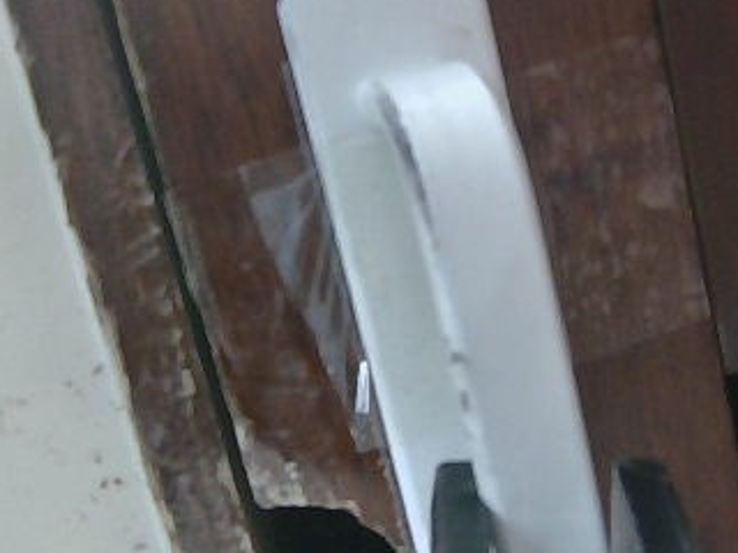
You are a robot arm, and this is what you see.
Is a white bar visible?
yep
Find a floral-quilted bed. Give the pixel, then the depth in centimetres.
The camera can't see the floral-quilted bed from here.
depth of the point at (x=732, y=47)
around 16.8 centimetres
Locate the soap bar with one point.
This photo doesn't show any soap bar.
